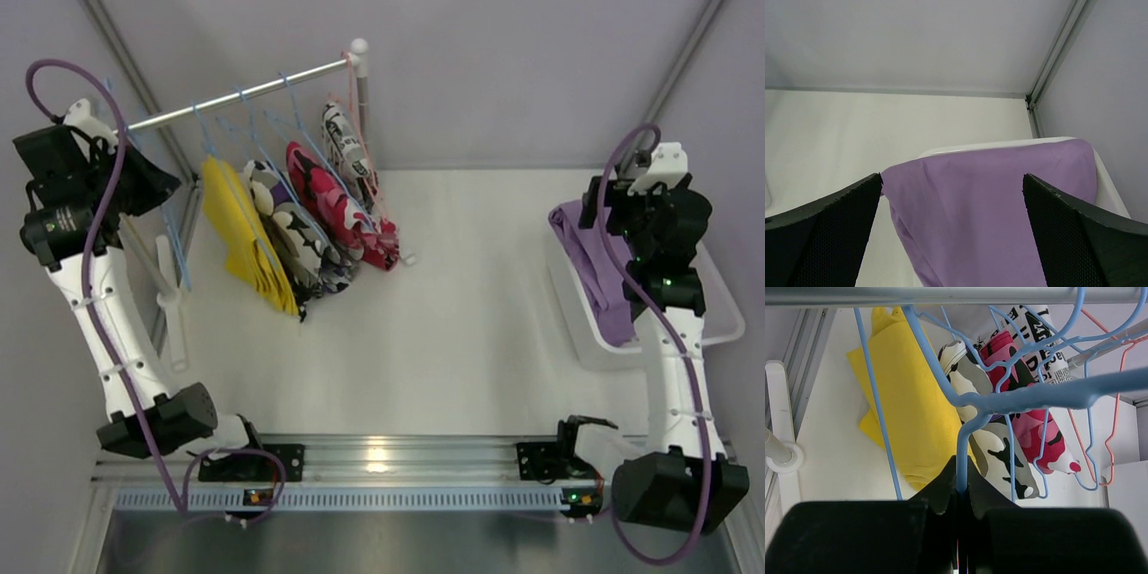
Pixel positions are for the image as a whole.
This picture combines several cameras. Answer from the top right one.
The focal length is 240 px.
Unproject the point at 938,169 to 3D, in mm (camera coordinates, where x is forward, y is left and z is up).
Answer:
(244, 18, -25)

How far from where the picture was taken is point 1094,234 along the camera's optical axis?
0.073m

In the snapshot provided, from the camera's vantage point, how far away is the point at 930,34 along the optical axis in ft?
1.641

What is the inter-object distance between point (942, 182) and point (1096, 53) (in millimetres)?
380

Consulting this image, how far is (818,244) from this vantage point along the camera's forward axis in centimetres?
8.1

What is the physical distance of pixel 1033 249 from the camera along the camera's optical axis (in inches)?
12.02

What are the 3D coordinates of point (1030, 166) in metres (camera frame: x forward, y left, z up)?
(0.289, -0.090, -0.026)

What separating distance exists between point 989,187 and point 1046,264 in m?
0.159

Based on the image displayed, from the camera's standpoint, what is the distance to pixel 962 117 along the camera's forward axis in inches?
22.95

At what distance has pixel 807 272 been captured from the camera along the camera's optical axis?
76mm

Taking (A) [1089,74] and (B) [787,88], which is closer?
(A) [1089,74]

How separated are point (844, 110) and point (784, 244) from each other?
0.563m

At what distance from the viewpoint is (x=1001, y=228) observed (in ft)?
0.910

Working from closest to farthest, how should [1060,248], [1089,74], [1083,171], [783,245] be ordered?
[783,245], [1060,248], [1083,171], [1089,74]

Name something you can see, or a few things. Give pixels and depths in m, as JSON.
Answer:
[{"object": "lilac trousers", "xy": [1004, 209], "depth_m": 0.279}]

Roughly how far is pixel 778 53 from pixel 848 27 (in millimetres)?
190

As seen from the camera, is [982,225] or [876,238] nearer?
[982,225]

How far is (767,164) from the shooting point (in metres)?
0.482
